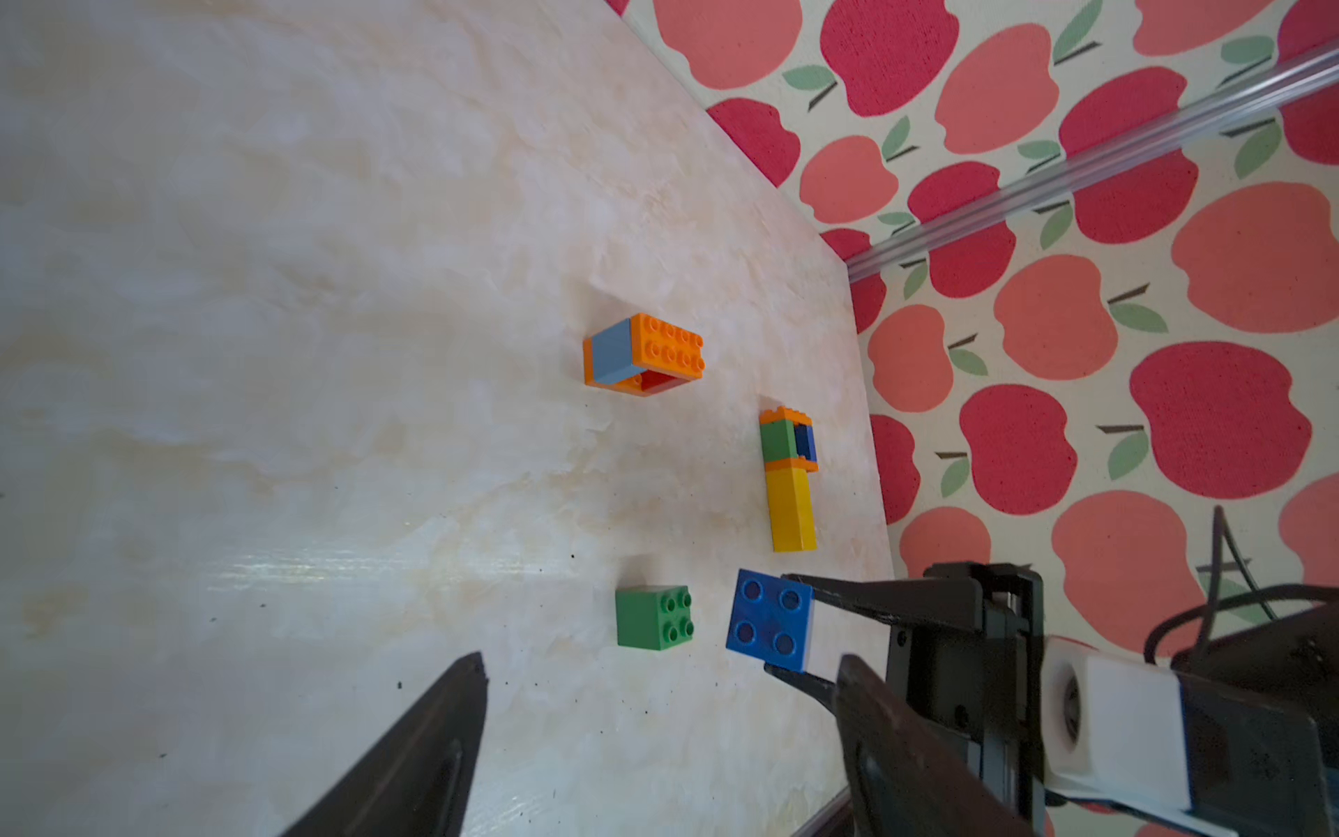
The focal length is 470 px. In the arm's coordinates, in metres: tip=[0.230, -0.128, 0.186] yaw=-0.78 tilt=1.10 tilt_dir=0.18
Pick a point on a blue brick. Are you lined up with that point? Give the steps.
Blue brick: at (771, 619)
Where the gripper would land if lowered straight down: (361, 630)
Gap right in the image ≈ 0.103 m
Gap up in the image ≈ 0.005 m
Image right, in the arm's axes = (cos(yaw), sin(yaw)) = (cos(-0.78), sin(-0.78)) = (0.711, -0.703)
Image up, in the arm's axes = (-sin(yaw), cos(yaw)) = (0.703, 0.711)
Move = gap right × image right + gap up × image up = 0.103 × (0.711, -0.703) + 0.005 × (0.703, 0.711) = (0.077, -0.069) m
Goal = tip + move = (0.230, -0.128) + (0.077, -0.069) = (0.307, -0.197) m
Length of the move = √(0.077² + (-0.069)²) = 0.103 m
Lined up (within 0.02 m)? 0.103 ≥ 0.02, so no
